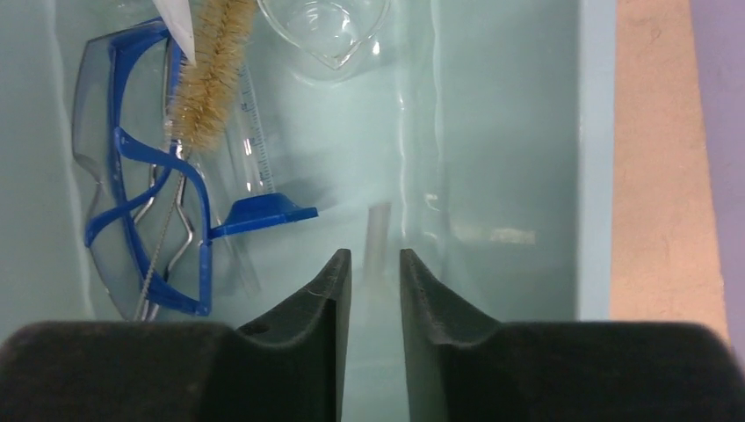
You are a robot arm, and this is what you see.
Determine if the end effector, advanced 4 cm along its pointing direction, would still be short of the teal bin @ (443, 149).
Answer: yes
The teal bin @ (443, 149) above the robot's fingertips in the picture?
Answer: yes
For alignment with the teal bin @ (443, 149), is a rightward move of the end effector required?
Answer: yes
